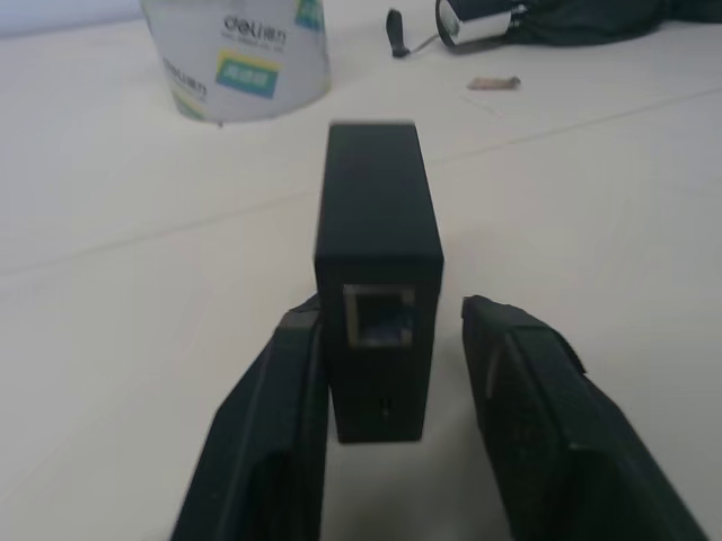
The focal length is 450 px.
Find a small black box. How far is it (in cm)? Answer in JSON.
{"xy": [379, 256], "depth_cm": 6.9}
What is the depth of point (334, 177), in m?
0.09
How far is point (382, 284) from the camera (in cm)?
7.2
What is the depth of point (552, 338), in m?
0.07
